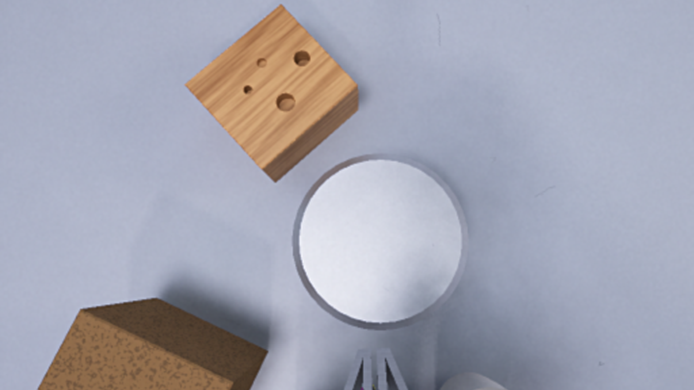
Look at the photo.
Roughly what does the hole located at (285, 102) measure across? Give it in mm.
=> approx. 9mm
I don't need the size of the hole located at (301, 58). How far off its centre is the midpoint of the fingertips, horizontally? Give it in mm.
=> approx. 127mm
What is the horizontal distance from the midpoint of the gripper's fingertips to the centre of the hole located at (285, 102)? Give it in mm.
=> approx. 109mm
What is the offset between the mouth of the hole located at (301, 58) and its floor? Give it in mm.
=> approx. 13mm
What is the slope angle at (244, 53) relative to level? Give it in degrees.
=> approx. 0°
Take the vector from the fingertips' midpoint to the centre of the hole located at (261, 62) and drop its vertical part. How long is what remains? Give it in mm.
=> approx. 131mm
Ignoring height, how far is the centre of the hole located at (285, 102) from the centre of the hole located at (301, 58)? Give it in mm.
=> approx. 23mm
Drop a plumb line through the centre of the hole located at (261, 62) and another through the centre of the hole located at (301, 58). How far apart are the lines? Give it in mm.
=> approx. 19mm
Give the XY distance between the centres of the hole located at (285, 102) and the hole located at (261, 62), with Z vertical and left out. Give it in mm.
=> approx. 23mm
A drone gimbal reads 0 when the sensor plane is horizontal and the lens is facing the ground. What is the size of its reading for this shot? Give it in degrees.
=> approx. 7°
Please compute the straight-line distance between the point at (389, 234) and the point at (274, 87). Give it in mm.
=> approx. 89mm
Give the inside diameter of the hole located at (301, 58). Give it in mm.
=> approx. 8mm
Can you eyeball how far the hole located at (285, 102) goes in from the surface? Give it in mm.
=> approx. 9mm
